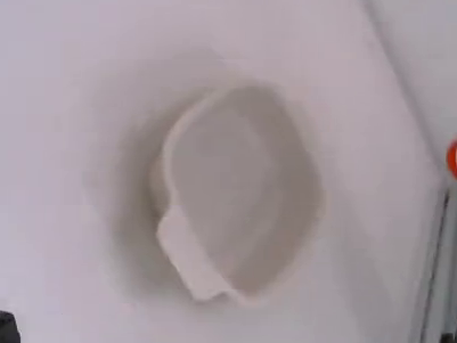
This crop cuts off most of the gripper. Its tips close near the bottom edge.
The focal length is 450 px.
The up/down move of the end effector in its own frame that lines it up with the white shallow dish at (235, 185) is 4.1 inches down.
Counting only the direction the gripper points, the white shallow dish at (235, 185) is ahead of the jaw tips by 10.5 inches.
